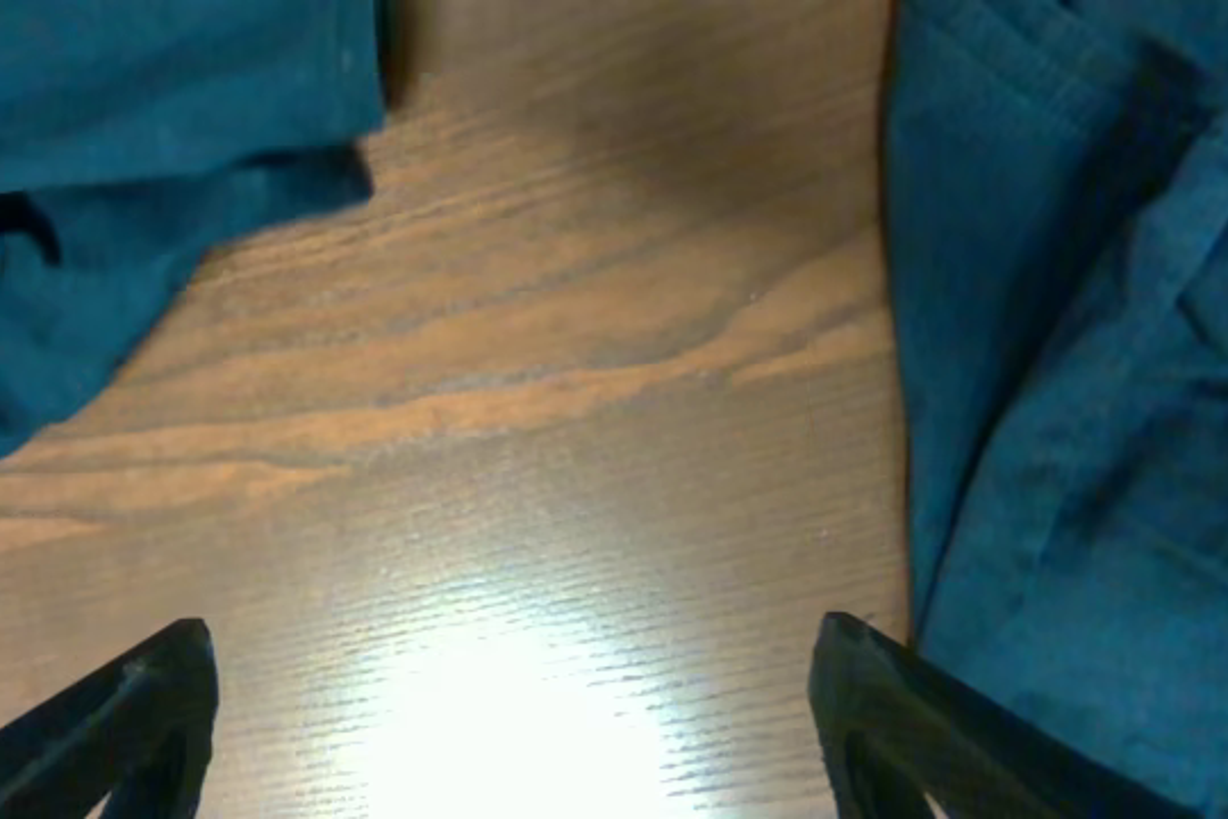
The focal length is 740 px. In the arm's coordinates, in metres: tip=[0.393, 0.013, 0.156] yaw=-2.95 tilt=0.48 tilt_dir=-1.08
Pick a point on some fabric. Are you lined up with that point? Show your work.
Fabric: pixel (1067, 114)
Where the gripper would land: (580, 522)
Error right in the image ≈ 0.147 m
Error up in the image ≈ 0.128 m
Image right, in the arm's axes = (cos(yaw), sin(yaw)) = (cos(-2.95), sin(-2.95)) = (-0.982, -0.190)
Image up, in the arm's axes = (-sin(yaw), cos(yaw)) = (0.190, -0.982)
Move = error right * image right + error up * image up = 0.147 * (-0.982, -0.190) + 0.128 * (0.190, -0.982) = (-0.120, -0.154) m
New position = tip + move = (0.393, 0.013) + (-0.120, -0.154) = (0.273, -0.141) m
Length of the move = sqrt((-0.120)^2 + (-0.154)^2) = 0.195 m
Lined up (within 0.02 m)? 0.195 >= 0.02, so no
